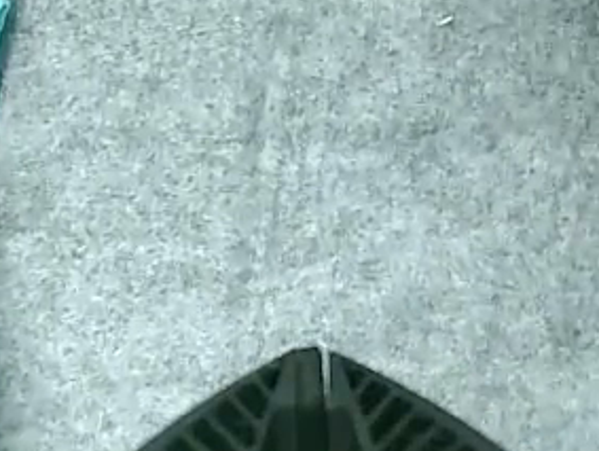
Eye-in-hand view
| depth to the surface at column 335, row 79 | 21.5 cm. |
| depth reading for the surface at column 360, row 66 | 21.4 cm. |
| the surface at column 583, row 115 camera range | 20.9 cm. |
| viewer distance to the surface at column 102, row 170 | 22.7 cm. |
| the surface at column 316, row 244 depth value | 22.3 cm. |
